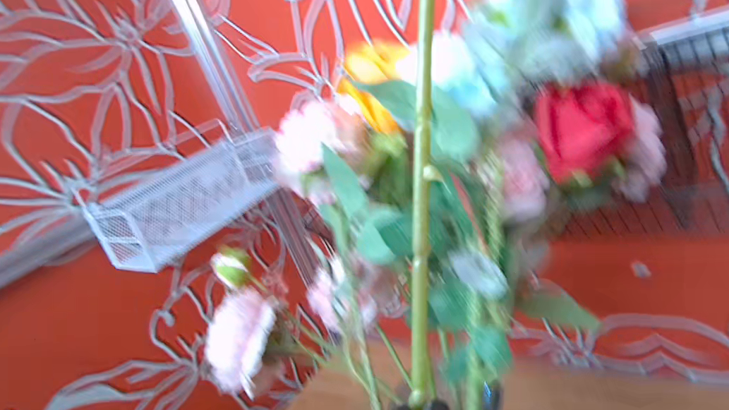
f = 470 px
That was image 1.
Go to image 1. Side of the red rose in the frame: right.
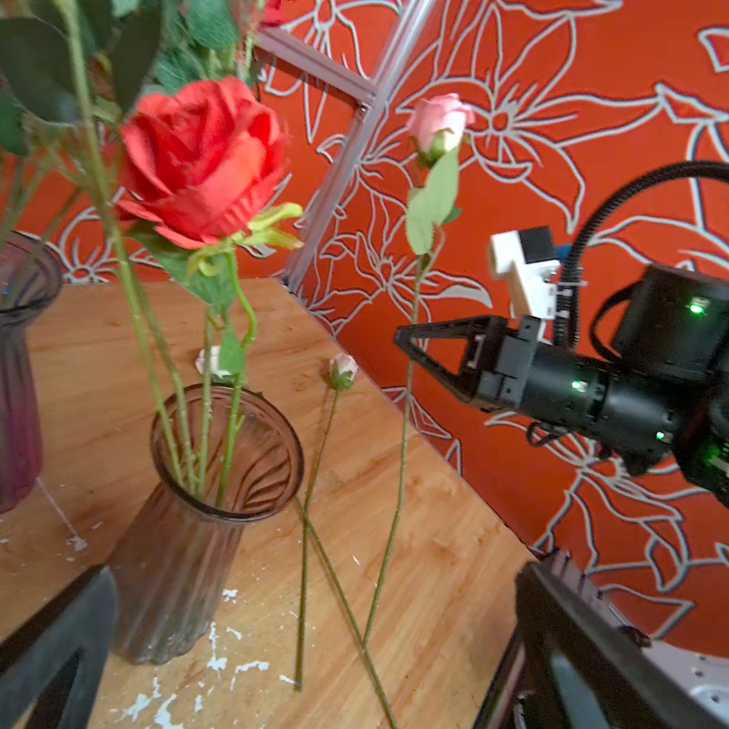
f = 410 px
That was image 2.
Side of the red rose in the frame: left.
